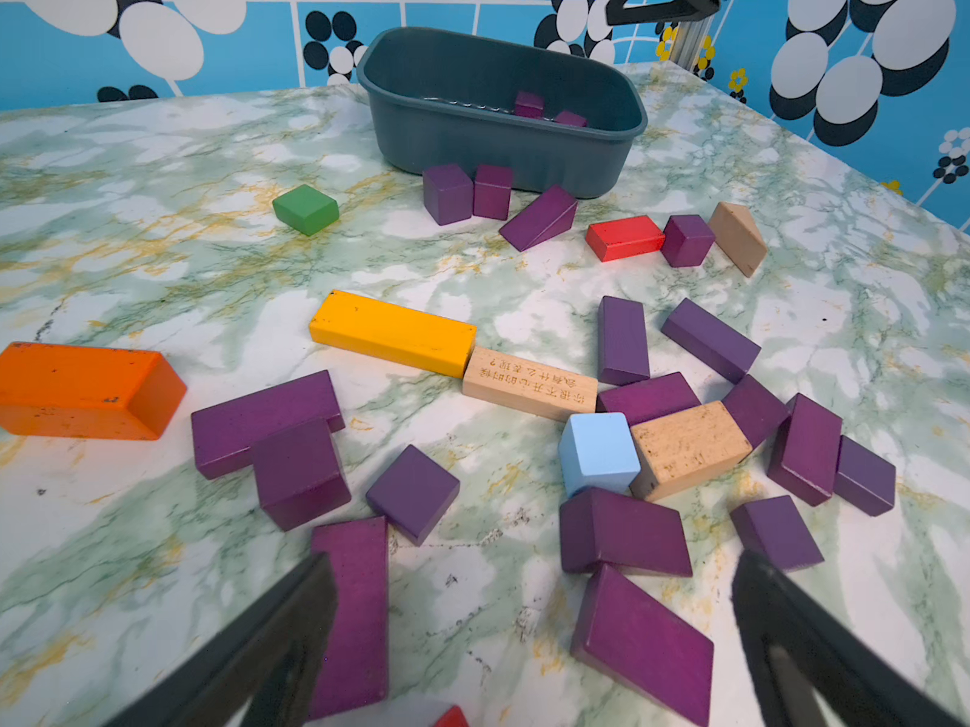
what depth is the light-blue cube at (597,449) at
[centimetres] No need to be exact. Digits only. 19
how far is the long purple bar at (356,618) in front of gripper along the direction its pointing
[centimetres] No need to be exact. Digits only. 3
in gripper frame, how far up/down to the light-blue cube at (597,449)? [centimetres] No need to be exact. down: 4
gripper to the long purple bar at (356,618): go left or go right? left
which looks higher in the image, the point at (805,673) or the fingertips the fingertips
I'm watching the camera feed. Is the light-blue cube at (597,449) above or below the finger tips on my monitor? above
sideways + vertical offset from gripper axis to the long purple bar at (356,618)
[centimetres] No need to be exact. left: 6 and down: 7
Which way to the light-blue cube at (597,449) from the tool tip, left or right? right
